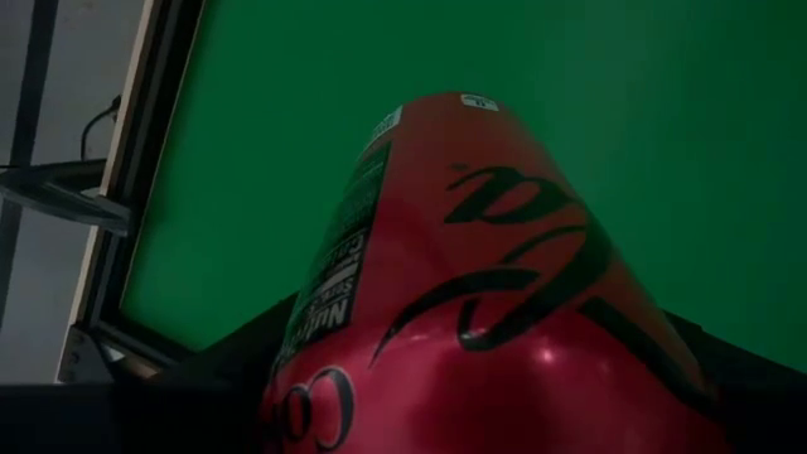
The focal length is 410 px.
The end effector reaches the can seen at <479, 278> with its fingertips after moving 0.0 cm to the right, 2.9 cm up and 4.4 cm back.
